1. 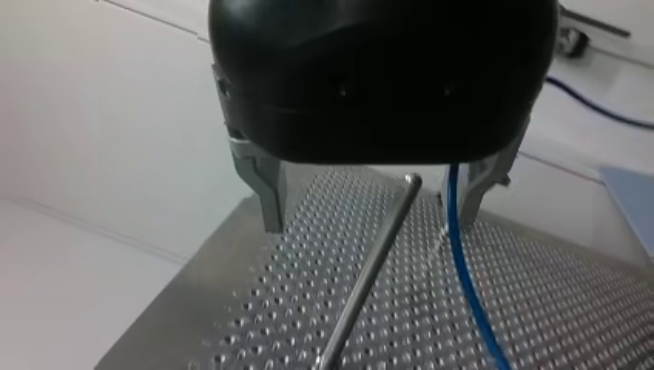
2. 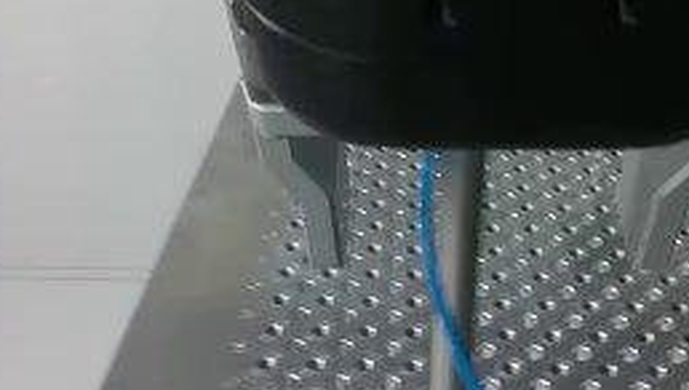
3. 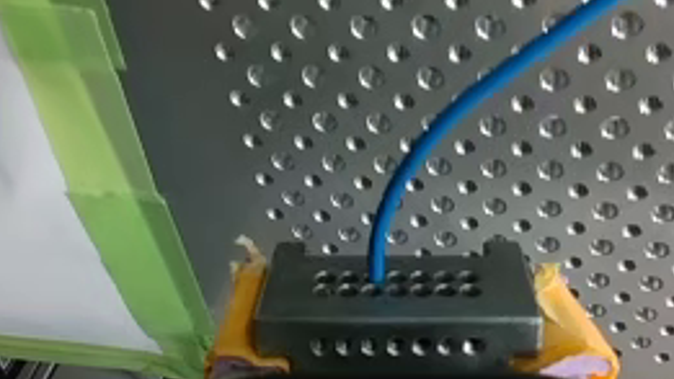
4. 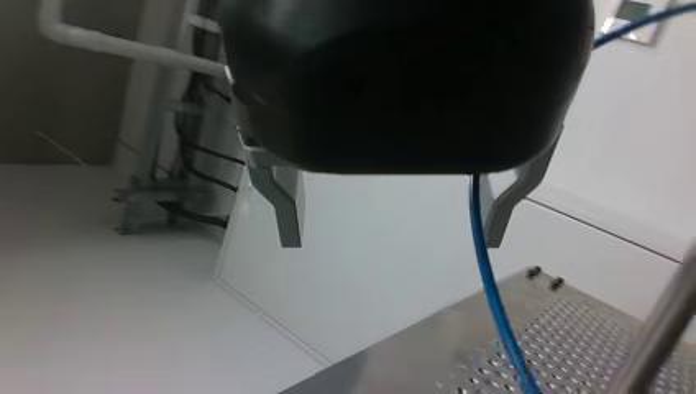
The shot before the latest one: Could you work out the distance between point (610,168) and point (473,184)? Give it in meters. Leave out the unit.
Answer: 0.05
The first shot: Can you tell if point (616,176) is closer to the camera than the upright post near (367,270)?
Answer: no
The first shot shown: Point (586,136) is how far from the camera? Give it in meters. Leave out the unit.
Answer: 1.35
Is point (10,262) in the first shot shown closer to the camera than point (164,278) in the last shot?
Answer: yes
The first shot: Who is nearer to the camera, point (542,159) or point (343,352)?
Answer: point (343,352)
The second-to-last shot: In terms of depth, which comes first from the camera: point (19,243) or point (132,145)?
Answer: point (132,145)
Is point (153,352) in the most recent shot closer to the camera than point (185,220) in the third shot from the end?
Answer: no
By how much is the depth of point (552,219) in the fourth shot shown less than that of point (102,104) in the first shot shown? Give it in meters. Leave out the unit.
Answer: 0.21
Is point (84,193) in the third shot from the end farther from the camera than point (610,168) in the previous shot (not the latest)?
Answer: yes
